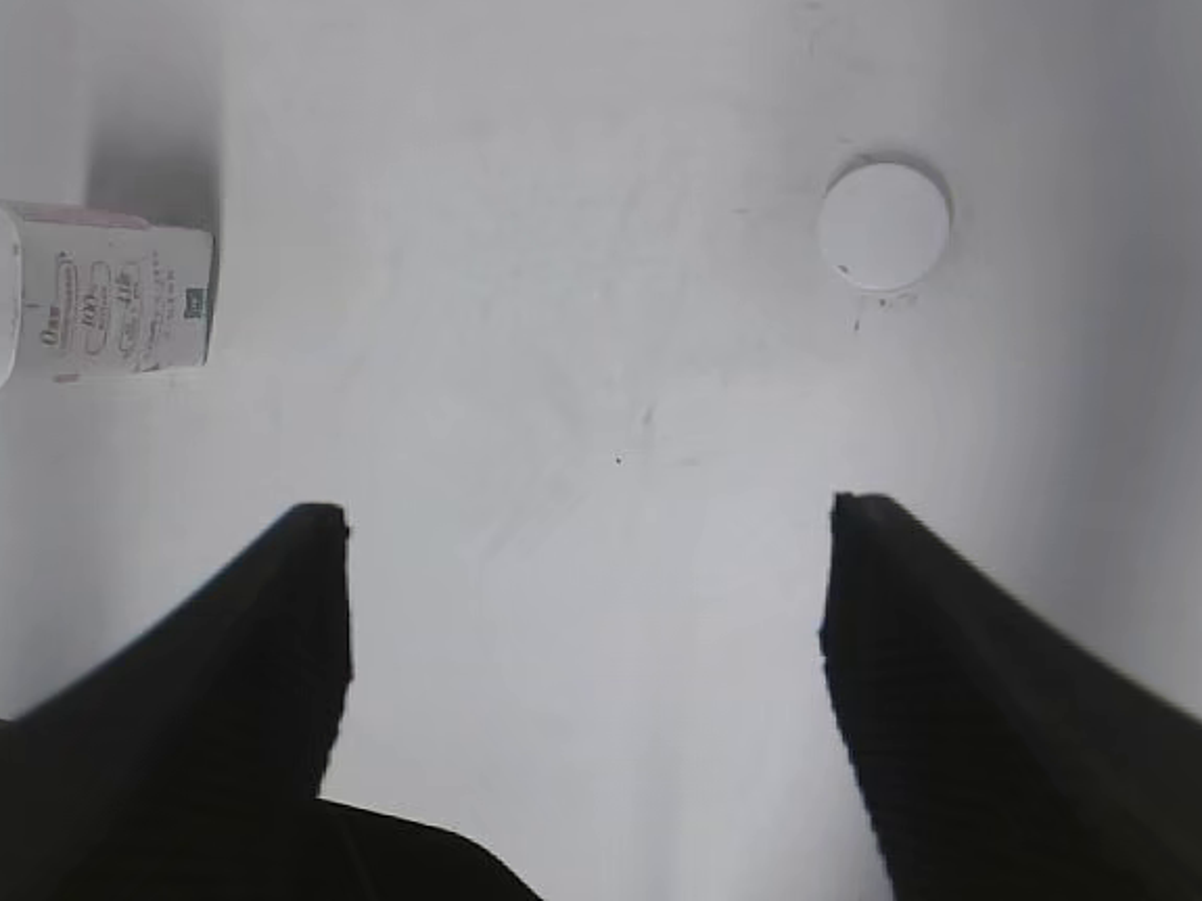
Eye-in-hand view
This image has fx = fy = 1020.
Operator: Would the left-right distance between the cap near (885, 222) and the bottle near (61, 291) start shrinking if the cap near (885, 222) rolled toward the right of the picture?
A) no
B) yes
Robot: A) no
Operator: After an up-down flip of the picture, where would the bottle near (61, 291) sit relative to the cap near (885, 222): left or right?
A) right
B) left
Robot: B) left
